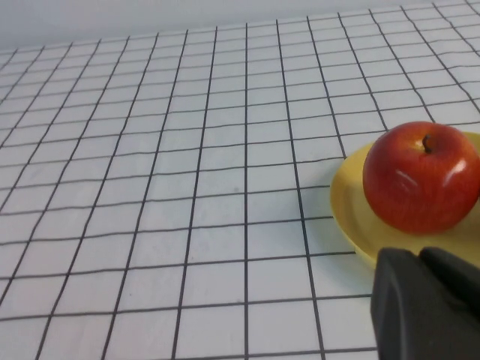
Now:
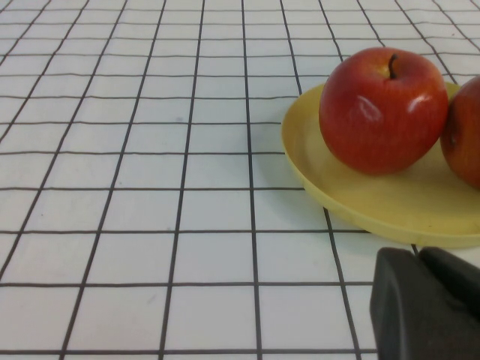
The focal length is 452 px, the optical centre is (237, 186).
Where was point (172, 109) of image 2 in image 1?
[228, 180]
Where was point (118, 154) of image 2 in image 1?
[187, 230]
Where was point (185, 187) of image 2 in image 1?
[249, 258]
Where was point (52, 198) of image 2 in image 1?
[137, 277]
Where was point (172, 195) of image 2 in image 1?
[238, 267]
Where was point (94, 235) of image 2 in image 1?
[176, 310]
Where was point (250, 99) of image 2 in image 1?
[298, 163]
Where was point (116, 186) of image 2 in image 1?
[189, 261]
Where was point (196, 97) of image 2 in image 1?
[248, 166]
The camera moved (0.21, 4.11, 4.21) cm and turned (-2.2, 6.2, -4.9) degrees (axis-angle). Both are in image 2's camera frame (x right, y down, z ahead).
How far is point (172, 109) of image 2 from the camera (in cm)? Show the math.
Same point in image 1: (228, 180)
Lens distortion: small
Without the rotation = (228, 180) rotated by (2.2, -6.2, 4.9) degrees = (180, 160)
Shift in y = 160 - 109 = 51 px
Pixels from centre = 160 - 186 = -26 px
Depth = (focal length * move down - pixels from centre * move ahead) / shift = (452 * 4.11 - (-26) * 4.21) / 51 = (1857.72 - (-109.46)) / 51 = 1967.18 / 51 = 38.6 cm
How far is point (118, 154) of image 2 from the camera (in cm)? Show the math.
Same point in image 1: (187, 230)
Lens distortion: small
Without the rotation = (187, 230) rotated by (2.2, -6.2, 4.9) degrees = (134, 207)
Shift in y = 207 - 154 = 53 px
Pixels from centre = 207 - 186 = 21 px
Depth = (focal length * move down - pixels from centre * move ahead) / shift = (452 * 4.11 - 21 * 4.21) / 53 = (1857.72 - 88.41) / 53 = 1769.31 / 53 = 33.4 cm
